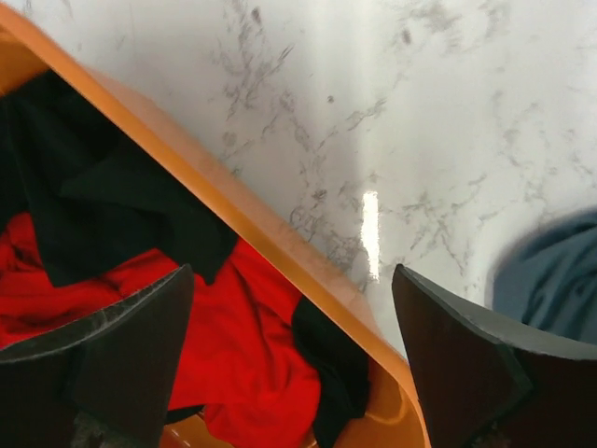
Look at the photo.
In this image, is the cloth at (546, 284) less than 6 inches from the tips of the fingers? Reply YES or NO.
NO
